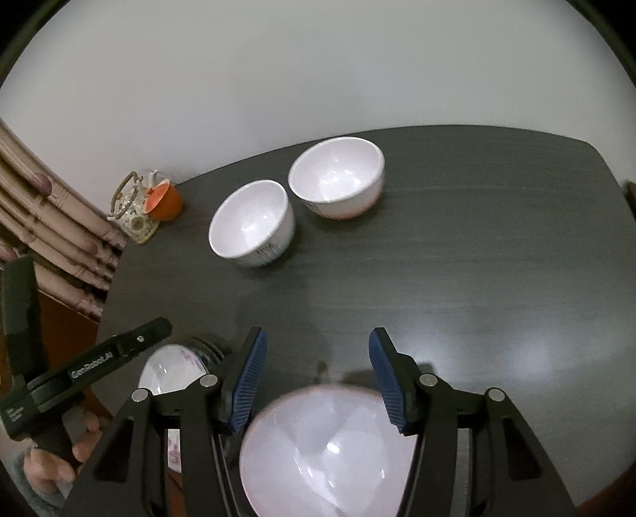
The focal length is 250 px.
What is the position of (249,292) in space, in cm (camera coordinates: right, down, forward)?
(-8.9, 3.0, 32.6)

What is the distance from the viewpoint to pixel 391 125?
373 mm

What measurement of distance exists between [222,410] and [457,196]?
327 mm

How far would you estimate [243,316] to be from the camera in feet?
1.026

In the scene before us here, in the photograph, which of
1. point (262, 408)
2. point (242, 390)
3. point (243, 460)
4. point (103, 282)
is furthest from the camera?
point (103, 282)

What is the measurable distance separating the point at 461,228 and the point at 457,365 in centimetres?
15.5

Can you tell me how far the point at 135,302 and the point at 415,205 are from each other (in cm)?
58.0

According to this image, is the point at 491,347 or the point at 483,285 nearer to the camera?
the point at 491,347

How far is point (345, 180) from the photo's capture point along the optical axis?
33.4 centimetres

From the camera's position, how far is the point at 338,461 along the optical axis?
188 millimetres

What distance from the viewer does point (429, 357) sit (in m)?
0.210

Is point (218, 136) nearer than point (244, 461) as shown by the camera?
No

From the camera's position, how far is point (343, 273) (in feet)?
0.940

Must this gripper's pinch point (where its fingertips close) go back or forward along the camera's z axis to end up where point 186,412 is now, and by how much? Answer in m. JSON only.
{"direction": "back", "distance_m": 0.071}

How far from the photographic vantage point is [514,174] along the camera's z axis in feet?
0.811

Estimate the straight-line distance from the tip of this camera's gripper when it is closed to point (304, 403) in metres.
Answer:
0.112

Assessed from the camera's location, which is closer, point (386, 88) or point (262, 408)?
point (262, 408)

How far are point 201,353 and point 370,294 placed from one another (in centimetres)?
21.7

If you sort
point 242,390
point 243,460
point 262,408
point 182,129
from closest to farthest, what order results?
point 242,390, point 243,460, point 262,408, point 182,129

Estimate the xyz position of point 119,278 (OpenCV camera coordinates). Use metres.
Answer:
(-0.558, 0.022, 0.537)

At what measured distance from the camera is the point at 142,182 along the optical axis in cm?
48.0

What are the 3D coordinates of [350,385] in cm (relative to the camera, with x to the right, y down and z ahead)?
(3.5, 11.3, 22.3)

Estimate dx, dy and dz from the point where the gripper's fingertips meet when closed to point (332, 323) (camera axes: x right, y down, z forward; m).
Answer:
(0.018, 0.021, 0.135)

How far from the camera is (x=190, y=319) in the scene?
0.349 meters

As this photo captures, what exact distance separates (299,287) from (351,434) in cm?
18.0

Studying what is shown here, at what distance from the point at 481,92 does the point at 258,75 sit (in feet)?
1.253

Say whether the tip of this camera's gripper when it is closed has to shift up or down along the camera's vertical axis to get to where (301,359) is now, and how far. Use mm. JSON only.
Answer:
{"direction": "down", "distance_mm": 61}
